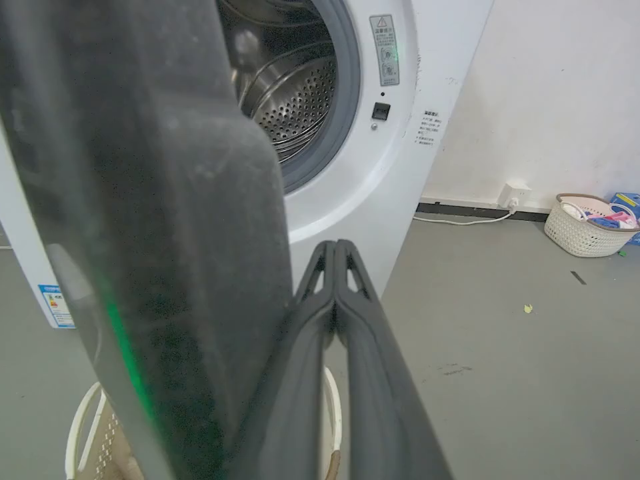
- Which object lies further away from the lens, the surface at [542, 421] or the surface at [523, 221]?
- It would be the surface at [523, 221].
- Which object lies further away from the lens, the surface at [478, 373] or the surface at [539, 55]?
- It would be the surface at [539, 55].
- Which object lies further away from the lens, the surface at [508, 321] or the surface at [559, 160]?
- It would be the surface at [559, 160].
